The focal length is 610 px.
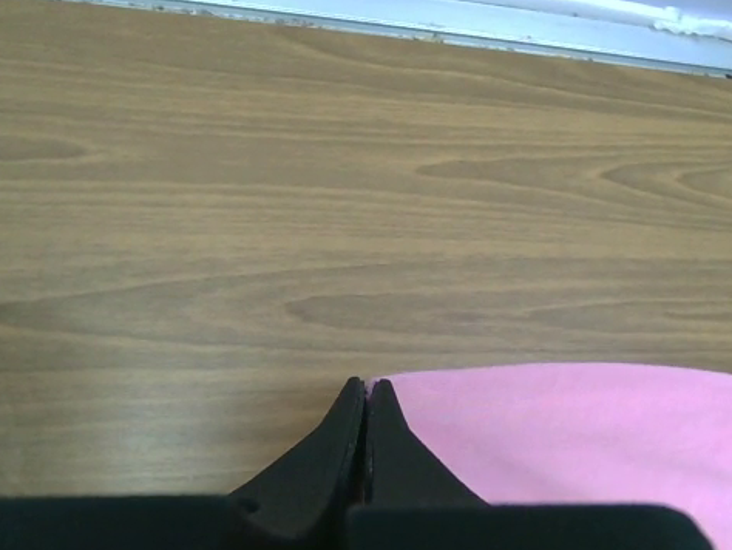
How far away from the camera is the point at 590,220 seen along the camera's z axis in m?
0.306

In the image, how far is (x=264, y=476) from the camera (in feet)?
0.285

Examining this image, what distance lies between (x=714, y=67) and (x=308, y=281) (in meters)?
0.283

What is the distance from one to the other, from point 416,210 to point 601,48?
155 millimetres

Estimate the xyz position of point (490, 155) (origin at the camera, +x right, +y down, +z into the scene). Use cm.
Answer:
(6.3, -6.0, 30.6)

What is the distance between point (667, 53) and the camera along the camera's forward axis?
0.357m

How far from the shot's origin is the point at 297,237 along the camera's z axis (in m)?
0.278

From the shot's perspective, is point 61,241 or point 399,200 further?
point 399,200

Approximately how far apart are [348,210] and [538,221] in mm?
95

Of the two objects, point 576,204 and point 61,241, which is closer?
point 61,241

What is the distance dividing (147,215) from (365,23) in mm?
149

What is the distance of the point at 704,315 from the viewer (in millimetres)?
303

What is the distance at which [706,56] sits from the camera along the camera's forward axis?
0.363 m

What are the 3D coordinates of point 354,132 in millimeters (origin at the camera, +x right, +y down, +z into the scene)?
(-5, -68, 297)

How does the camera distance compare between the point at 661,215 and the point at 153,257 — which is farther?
the point at 661,215

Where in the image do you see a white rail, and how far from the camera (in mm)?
(391, 10), 326 mm

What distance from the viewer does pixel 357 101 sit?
301 millimetres

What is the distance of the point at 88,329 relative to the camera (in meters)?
0.253
